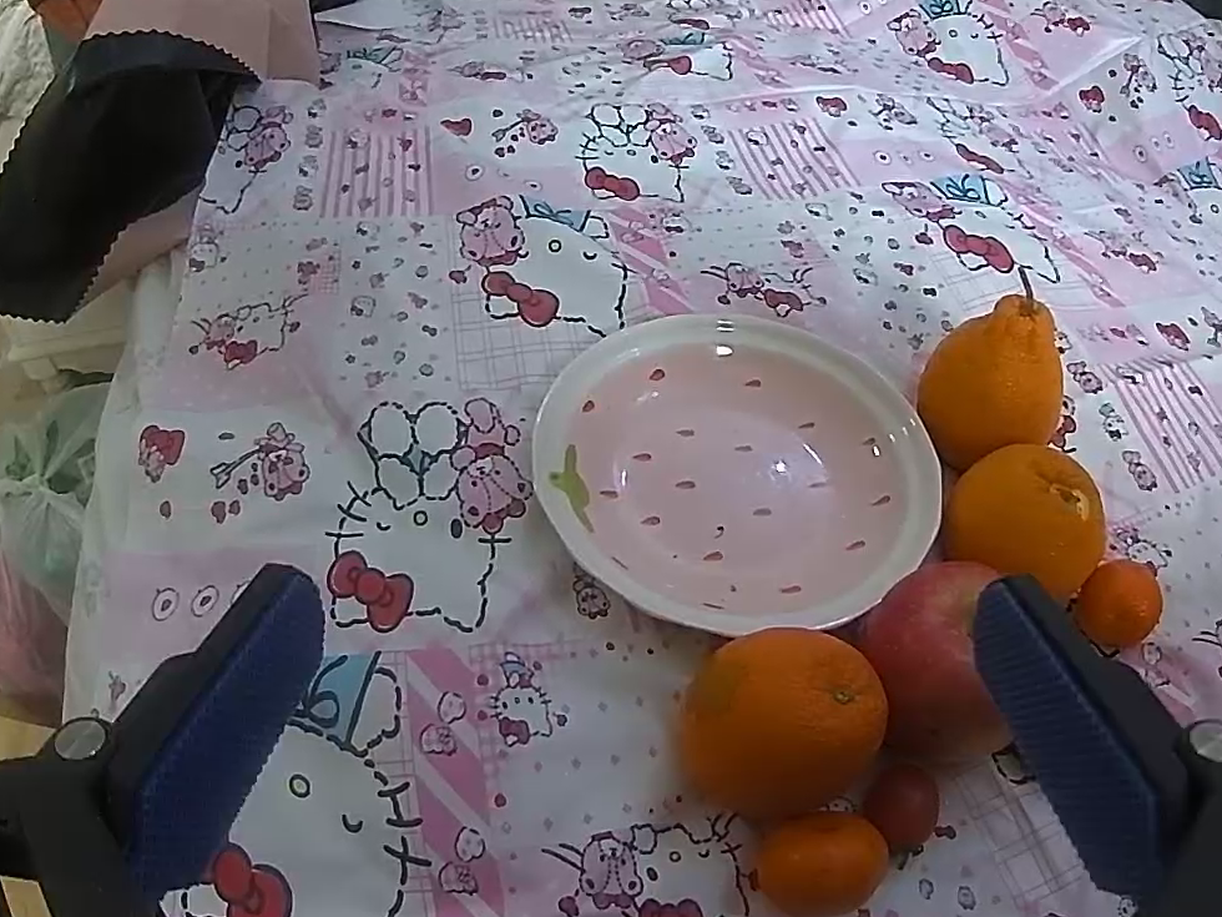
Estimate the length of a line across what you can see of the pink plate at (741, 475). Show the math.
Real size ≈ 19.7 cm
Edges: (535, 462), (941, 491)
Size in the image = √((941 − 535)² + (491 − 462)²) = 407 px
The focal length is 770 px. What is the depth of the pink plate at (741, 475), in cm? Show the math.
Distance from the camera = focal length × real size ÷ size in the image = 770 × 19.7 ÷ 407 = 37.3 cm
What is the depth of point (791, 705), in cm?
22.8
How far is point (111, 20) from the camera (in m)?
0.37
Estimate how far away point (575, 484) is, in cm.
35.7
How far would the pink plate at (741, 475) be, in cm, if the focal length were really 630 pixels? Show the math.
Distance from the camera = focal length × real size ÷ size in the image = 630 × 19.7 ÷ 407 = 30.5 cm
